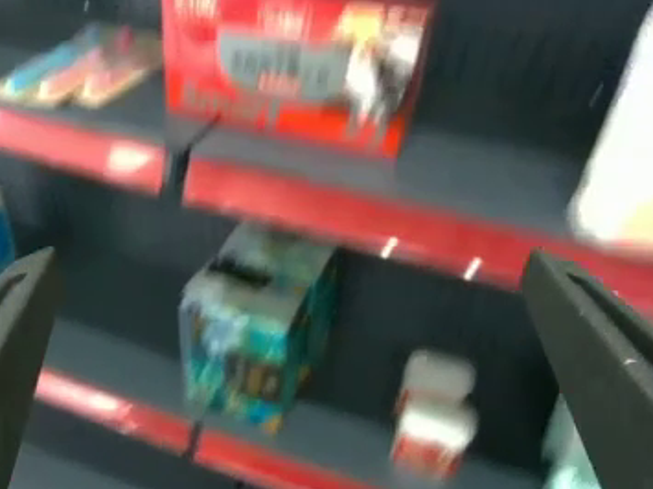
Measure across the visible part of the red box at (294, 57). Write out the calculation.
Actual span ≈ 23.0 cm
Endpoints: (165, 35), (420, 79)
Span in pixels = √((420 - 165)² + (79 - 35)²) = 259 px
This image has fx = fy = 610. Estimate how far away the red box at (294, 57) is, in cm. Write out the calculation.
Depth = focal length · actual span / span in pixels = 610 · 23.0 / 259 = 54.2 cm
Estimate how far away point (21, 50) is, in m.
0.683
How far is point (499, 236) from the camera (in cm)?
47.0
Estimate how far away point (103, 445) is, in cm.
109.7
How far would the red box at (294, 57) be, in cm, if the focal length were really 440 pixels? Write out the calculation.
Depth = focal length · actual span / span in pixels = 440 · 23.0 / 259 = 39.1 cm
